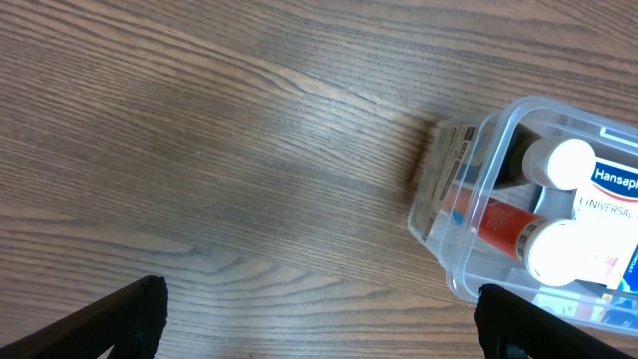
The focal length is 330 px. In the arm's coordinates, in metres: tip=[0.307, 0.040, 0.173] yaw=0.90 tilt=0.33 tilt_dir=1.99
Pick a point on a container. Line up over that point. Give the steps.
Container: pixel (471, 144)
Spot straight below the gripper: (285, 186)
Error right in the image ~ 0.120 m
Error up in the image ~ 0.039 m
Image right, in the arm's axes = (cos(yaw), sin(yaw)) = (cos(0.90), sin(0.90)) = (0.622, 0.783)
Image up, in the arm's axes = (-sin(yaw), cos(yaw)) = (-0.783, 0.622)
Move = error right * image right + error up * image up = 0.120 * (0.622, 0.783) + 0.039 * (-0.783, 0.622) = (0.044, 0.118) m
Goal = tip + move = (0.307, 0.040) + (0.044, 0.118) = (0.351, 0.158) m
Distance to move = sqrt(0.044**2 + 0.118**2) = 0.126 m
Lined up before the move (within 0.02 m)? 0.126 >= 0.02, so no
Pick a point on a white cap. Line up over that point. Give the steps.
White cap: pixel (559, 159)
Spot straight below the gripper: (285, 186)
Error right in the image ~ 0.143 m
Error up in the image ~ 0.033 m
Image right, in the arm's axes = (cos(yaw), sin(yaw)) = (cos(0.90), sin(0.90)) = (0.622, 0.783)
Image up, in the arm's axes = (-sin(yaw), cos(yaw)) = (-0.783, 0.622)
Move = error right * image right + error up * image up = 0.143 * (0.622, 0.783) + 0.033 * (-0.783, 0.622) = (0.063, 0.132) m
Goal = tip + move = (0.307, 0.040) + (0.063, 0.132) = (0.370, 0.172) m
Distance to move = sqrt(0.063**2 + 0.132**2) = 0.146 m
Lined up before the move (within 0.02 m)? 0.146 >= 0.02, so no
